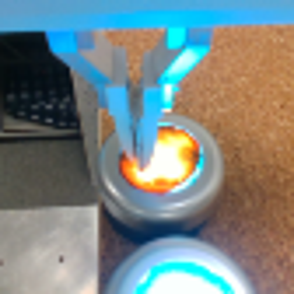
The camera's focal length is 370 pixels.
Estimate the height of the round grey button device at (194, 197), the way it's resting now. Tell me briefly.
It's 4.1 cm tall.
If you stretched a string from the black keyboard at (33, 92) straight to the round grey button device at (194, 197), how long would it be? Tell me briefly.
Approximately 144.4 cm.
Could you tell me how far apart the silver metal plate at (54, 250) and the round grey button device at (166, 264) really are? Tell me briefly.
Looks like 50.5 cm.
